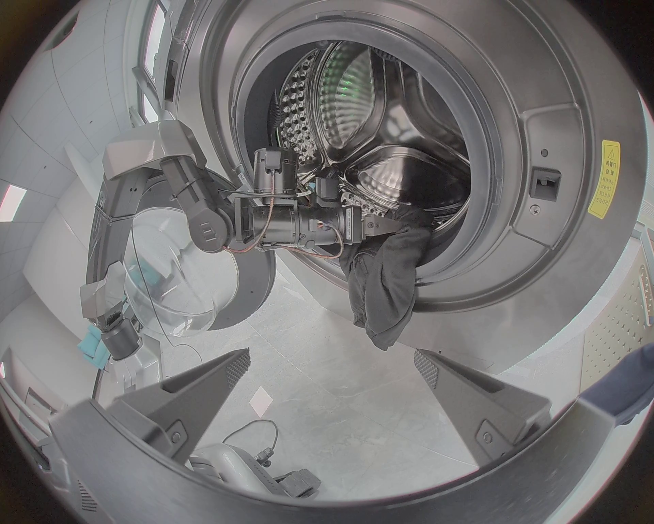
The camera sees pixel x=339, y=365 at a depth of 50 cm.
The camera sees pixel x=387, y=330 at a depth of 27 cm.
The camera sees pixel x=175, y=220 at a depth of 26 cm.
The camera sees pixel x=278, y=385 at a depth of 52 cm.
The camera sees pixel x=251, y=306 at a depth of 43 cm.
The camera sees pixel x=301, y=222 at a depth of 20 cm.
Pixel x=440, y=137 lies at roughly 28 cm from the camera.
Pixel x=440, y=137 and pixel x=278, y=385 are 83 cm apart.
